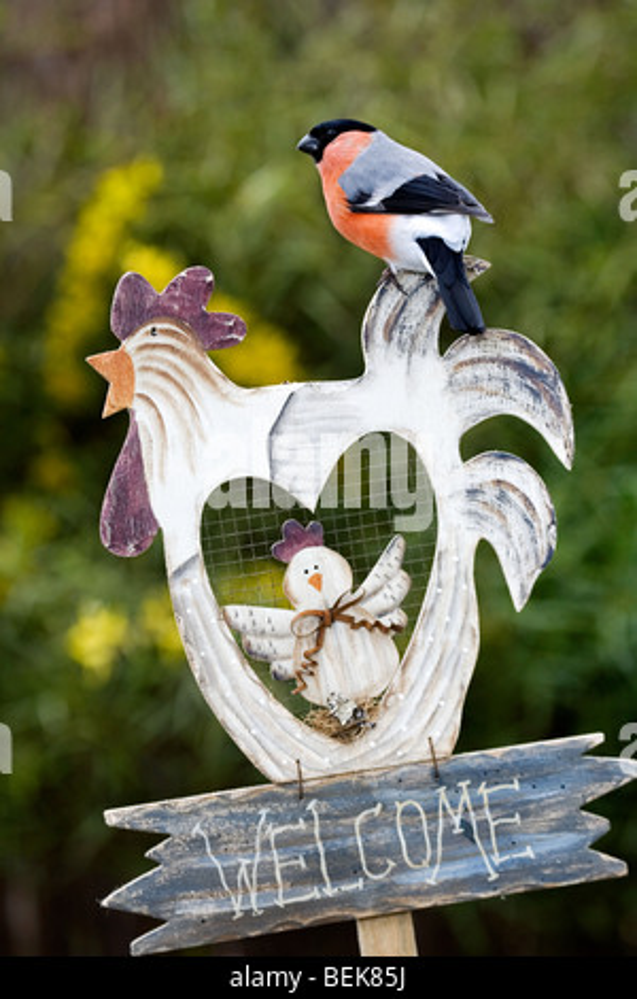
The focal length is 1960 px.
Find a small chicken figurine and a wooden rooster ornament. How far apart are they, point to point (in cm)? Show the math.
Small chicken figurine: pixel (330, 623), depth ≈ 114.5 cm
Wooden rooster ornament: pixel (302, 462), depth ≈ 116.0 cm
Gap across the image ≈ 9.6 cm
Depth gap = 116.0 − 114.5 = 1.5 cm
Straight-line distance = √(gap across the image² + depth gap²) = √(9.6² + 1.5²) = 9.7 cm
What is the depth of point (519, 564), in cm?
117.3
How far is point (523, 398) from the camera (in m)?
1.166
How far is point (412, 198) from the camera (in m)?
1.140
